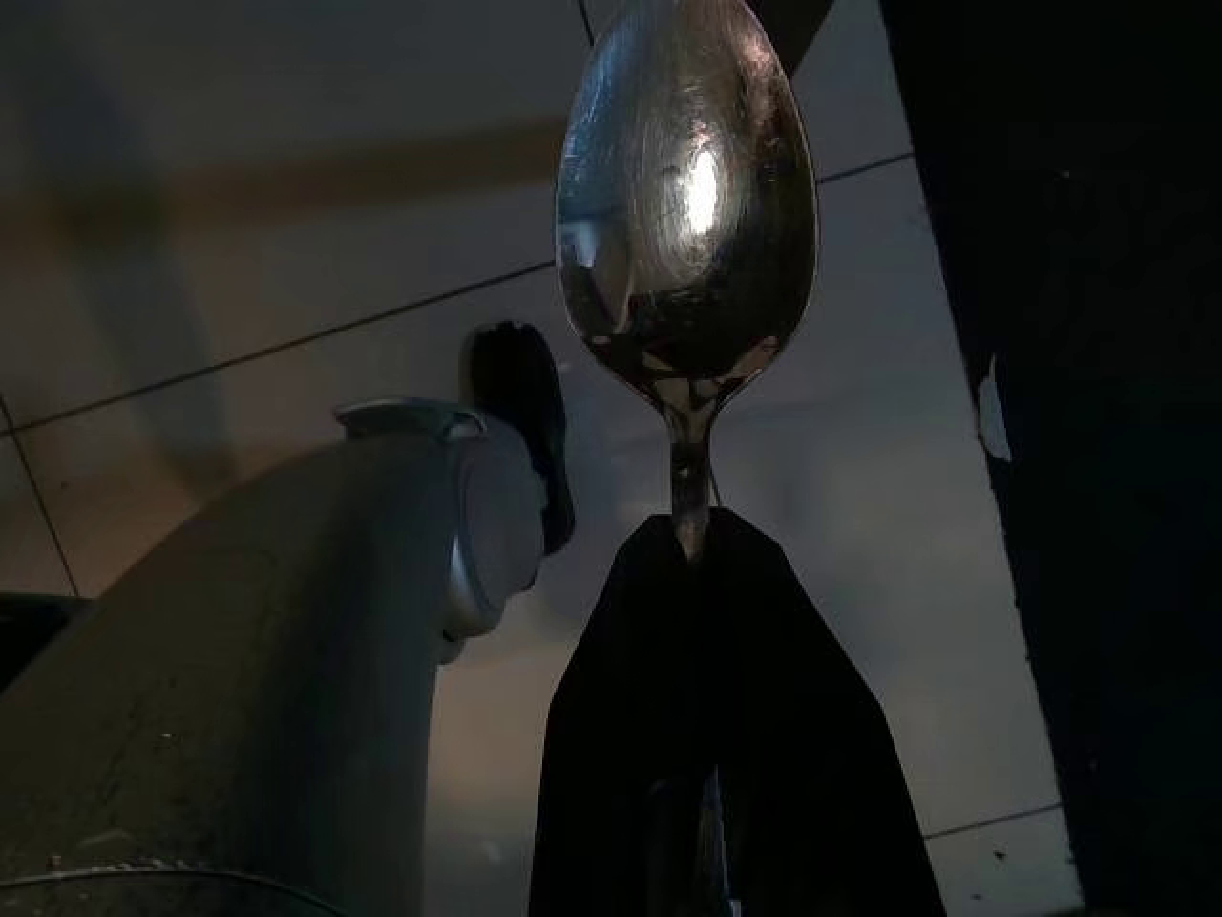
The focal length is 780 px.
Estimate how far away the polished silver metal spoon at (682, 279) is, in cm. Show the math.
Actual span ≈ 3.6 cm
Opposite edges: (560, 279), (812, 279)
Span in the image = 812 - 560 = 252 px
Depth = focal length × actual span / span in the image = 780 × 3.6 / 252 = 11.1 cm
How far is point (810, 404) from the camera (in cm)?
62.7
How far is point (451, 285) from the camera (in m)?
0.633
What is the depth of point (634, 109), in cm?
10.8
